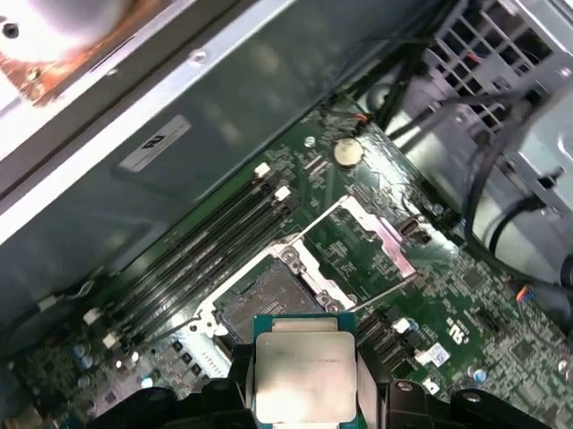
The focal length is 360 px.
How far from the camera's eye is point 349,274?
24.6 centimetres

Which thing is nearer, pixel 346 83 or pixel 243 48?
pixel 243 48

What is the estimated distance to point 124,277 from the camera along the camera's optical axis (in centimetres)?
24.7

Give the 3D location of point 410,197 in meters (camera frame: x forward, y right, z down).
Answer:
(0.248, 0.088, -0.014)

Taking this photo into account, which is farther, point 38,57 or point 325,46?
point 38,57

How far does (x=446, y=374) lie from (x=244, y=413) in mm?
193

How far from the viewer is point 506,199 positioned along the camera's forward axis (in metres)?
0.261

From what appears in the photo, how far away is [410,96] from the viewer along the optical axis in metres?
0.272

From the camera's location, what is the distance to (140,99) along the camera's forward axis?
10.2 centimetres

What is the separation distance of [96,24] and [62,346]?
0.234 metres

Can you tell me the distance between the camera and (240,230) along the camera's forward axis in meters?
0.243

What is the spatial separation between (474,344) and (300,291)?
125 millimetres

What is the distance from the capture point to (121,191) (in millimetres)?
153

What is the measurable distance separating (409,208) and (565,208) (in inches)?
3.67

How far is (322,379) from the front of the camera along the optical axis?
0.149 m

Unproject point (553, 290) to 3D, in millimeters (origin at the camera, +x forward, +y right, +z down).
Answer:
(229, 176, 48)

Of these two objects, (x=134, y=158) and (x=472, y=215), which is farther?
(x=472, y=215)

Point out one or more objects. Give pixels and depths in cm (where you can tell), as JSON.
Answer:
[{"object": "cpu cover", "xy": [380, 234], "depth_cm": 24.7}, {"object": "thin wire lever", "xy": [398, 286]}]
